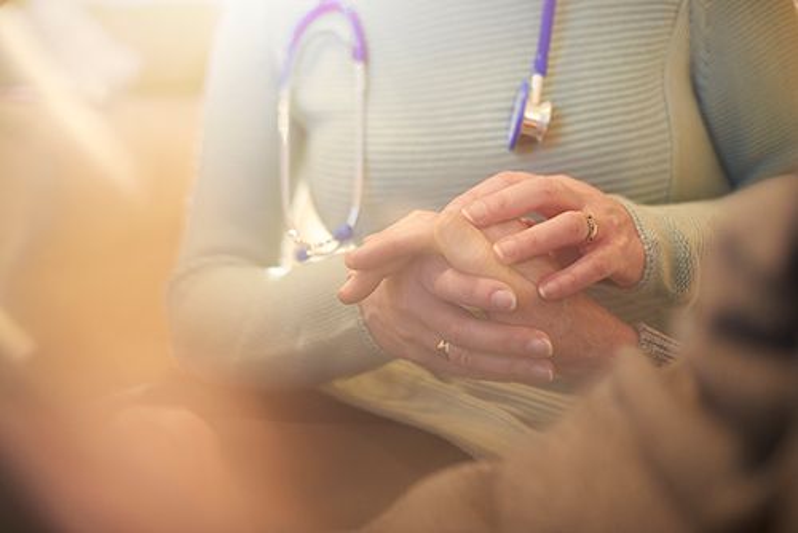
What's the overall length of the stethoscope chest piece at 529,117? (in cm) Return JSON.
Answer:
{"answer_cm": 4.6}
